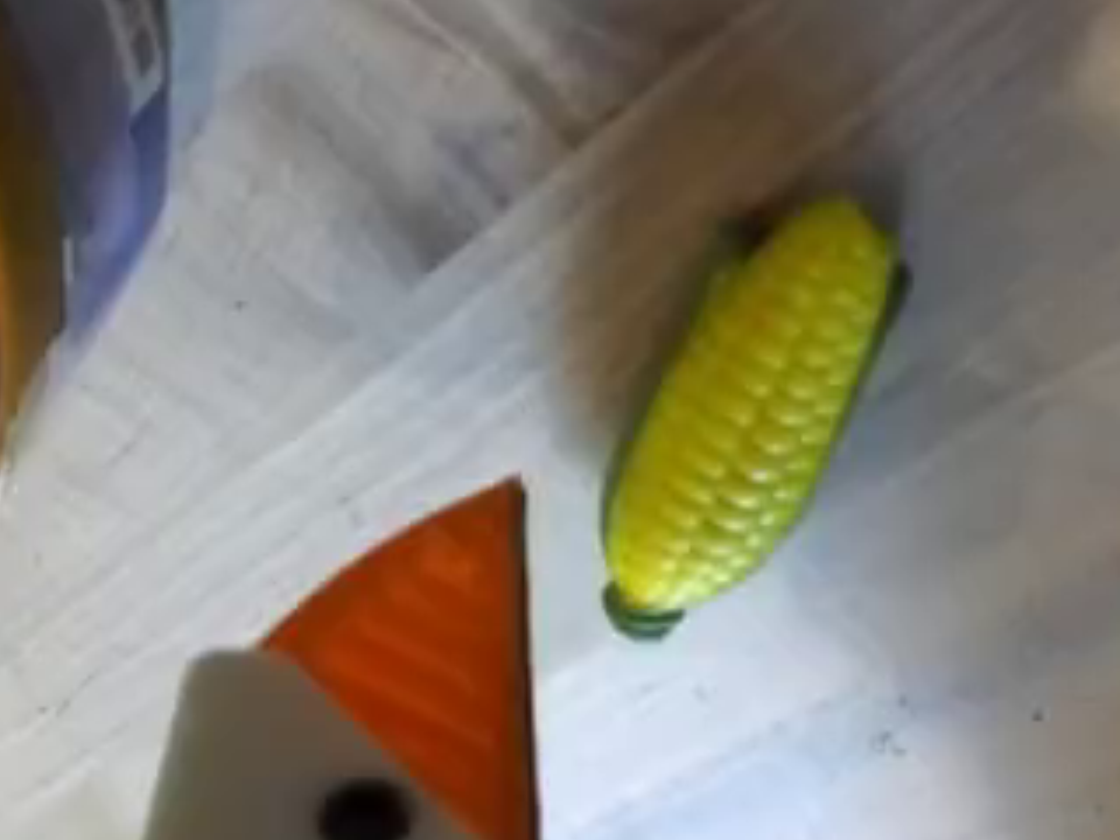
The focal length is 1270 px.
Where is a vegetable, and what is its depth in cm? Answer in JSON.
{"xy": [733, 442], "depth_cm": 22.2}
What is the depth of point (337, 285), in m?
0.244
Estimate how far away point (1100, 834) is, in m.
0.305
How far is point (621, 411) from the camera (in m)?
0.254
